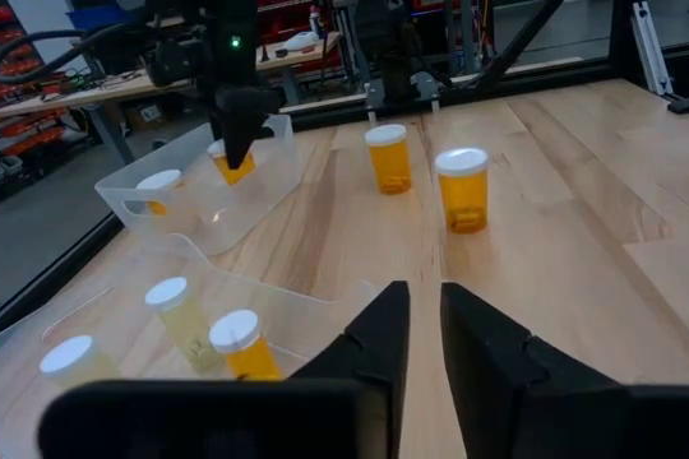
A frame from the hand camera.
Measured from the fingertips, the white cap located at [462, 161] is 261 mm away.
